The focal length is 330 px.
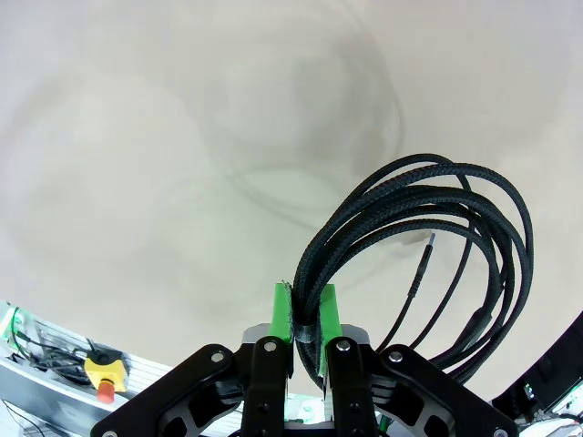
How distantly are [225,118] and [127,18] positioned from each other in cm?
10.5

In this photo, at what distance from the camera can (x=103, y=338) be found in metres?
0.337

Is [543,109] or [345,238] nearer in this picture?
[345,238]

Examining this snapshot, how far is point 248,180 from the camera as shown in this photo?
0.242m

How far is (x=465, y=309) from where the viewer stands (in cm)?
32.7

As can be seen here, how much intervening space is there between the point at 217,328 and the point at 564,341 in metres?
1.557

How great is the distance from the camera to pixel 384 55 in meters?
0.196

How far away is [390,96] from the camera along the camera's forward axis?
211mm

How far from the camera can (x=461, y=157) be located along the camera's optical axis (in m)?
0.235

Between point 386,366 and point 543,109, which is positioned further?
point 543,109

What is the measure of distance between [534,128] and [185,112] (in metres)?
0.283

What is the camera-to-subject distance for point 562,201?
0.258 meters

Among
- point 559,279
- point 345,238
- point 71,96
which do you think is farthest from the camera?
point 559,279

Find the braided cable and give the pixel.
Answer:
[424, 263]

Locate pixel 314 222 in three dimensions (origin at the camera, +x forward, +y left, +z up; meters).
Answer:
(0.262, -0.017, 0.003)

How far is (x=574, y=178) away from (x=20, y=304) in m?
0.663

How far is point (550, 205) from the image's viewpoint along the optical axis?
260 mm

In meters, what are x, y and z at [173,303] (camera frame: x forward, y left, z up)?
(0.306, 0.118, -0.077)
